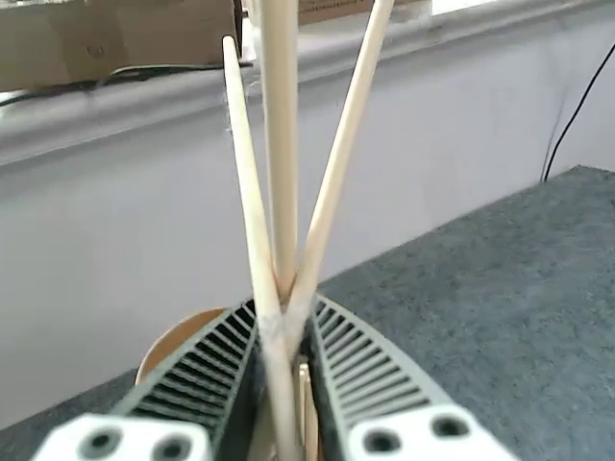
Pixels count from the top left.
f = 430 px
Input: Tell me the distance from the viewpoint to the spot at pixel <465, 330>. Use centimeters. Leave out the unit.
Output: 42.9
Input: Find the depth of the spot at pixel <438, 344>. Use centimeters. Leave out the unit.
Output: 42.0
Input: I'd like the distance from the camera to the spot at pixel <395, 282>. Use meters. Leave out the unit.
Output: 0.496
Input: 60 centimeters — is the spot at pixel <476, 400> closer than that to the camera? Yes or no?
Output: yes
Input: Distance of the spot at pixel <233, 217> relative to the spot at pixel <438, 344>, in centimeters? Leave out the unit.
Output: 23.3
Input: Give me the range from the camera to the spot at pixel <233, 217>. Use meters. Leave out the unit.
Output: 0.419
